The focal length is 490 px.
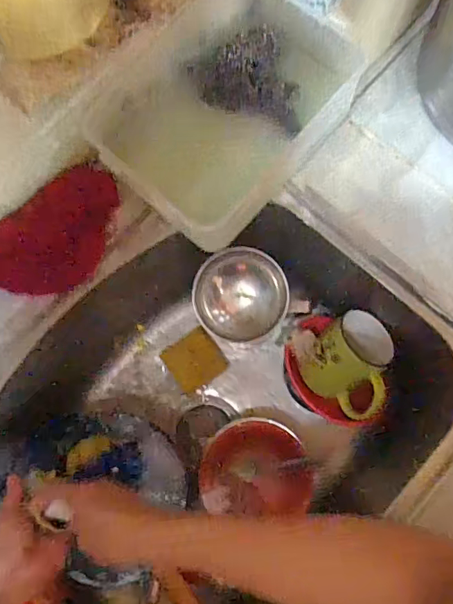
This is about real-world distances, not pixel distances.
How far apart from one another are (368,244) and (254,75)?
23.0 cm

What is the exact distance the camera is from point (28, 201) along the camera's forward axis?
19.95 inches

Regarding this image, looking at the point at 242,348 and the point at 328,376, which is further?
the point at 242,348

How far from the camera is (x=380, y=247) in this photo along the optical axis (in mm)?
533

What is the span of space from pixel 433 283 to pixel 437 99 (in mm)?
206

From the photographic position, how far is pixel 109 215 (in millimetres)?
543

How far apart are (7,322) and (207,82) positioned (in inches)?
13.66

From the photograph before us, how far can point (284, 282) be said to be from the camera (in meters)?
0.582

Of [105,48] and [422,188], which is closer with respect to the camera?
[105,48]

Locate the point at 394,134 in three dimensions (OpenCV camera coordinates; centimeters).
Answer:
(19.5, -19.5, 56.3)

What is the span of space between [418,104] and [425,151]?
0.059 meters

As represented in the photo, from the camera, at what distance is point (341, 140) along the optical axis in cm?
55.9

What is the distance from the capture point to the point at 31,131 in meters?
0.462

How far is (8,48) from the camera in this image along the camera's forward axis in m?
0.416

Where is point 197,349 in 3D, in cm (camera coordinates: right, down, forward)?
(-4.5, 7.2, 74.1)

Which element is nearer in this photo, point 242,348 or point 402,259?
point 402,259

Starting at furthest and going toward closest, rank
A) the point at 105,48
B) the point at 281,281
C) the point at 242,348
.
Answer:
the point at 242,348 > the point at 281,281 > the point at 105,48

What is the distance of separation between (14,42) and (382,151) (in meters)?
0.390

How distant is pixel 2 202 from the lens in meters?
0.482

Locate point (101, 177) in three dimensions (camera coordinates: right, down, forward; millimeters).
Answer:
(-136, -136, 529)

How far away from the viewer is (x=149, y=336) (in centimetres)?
72.6

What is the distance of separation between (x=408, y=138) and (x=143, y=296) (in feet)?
1.347

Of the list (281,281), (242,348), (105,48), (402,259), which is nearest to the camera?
(105,48)
